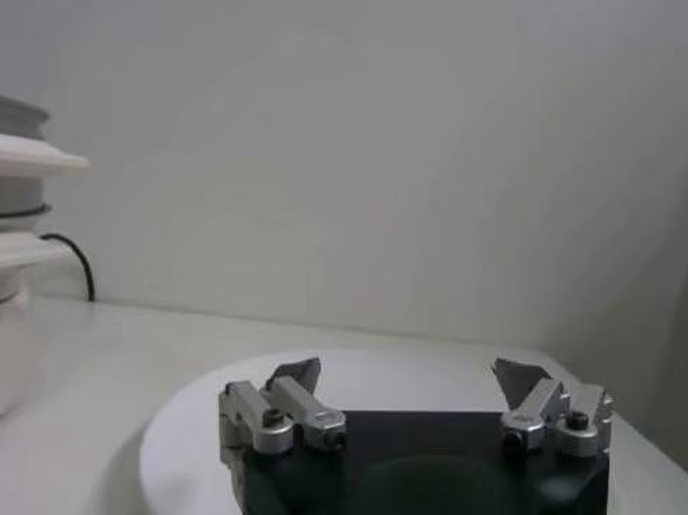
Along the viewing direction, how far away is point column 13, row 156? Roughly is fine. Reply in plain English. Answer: 11 inches, roughly.
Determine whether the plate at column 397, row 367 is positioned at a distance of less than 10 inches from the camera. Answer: nope
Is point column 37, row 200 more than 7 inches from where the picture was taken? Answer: yep
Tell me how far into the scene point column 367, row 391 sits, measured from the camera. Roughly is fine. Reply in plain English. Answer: Somewhere near 17 inches.
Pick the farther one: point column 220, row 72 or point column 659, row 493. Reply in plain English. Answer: Point column 220, row 72, by depth.
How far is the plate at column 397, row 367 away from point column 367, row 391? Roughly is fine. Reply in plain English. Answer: Approximately 2 inches.
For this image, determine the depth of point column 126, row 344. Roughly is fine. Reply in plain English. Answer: I'd estimate 20 inches.
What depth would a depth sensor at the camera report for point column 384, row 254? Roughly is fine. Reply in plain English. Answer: That's 25 inches.
